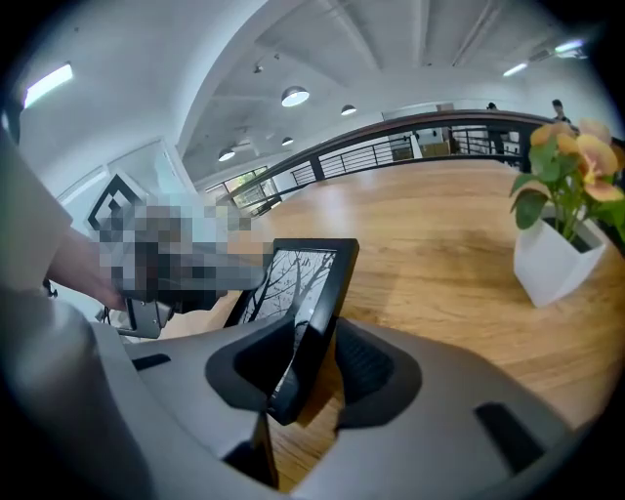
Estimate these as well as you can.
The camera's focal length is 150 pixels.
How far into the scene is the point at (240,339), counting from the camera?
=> Roughly 6.9 centimetres from the viewpoint.
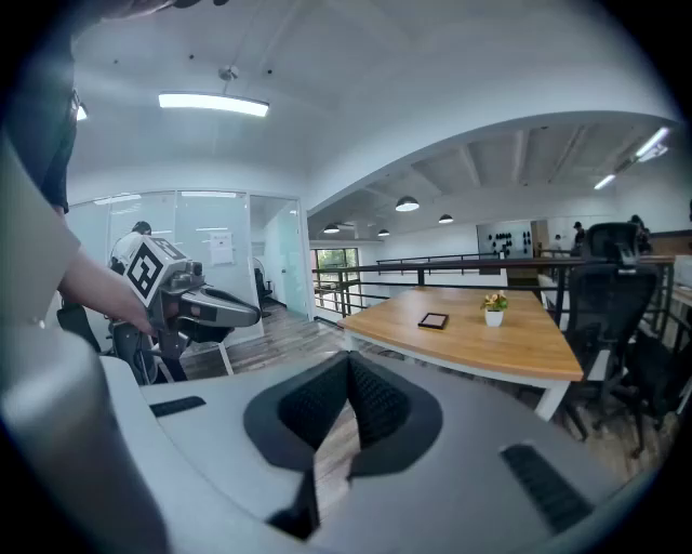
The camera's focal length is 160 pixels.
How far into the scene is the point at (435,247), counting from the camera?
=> Roughly 594.9 centimetres from the viewpoint.
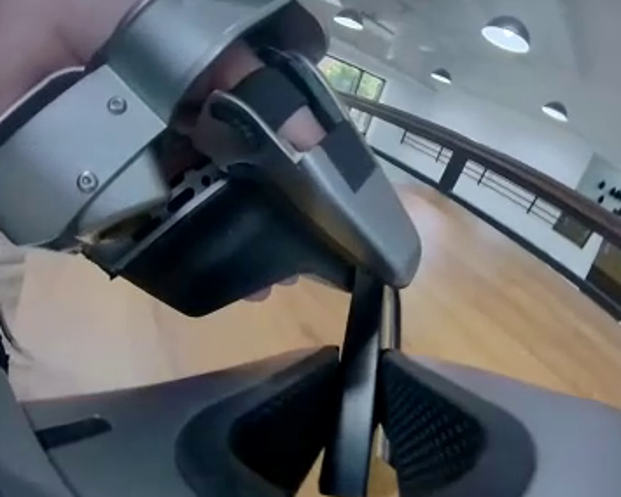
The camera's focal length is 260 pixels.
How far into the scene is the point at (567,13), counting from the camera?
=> Roughly 167.1 centimetres from the viewpoint.
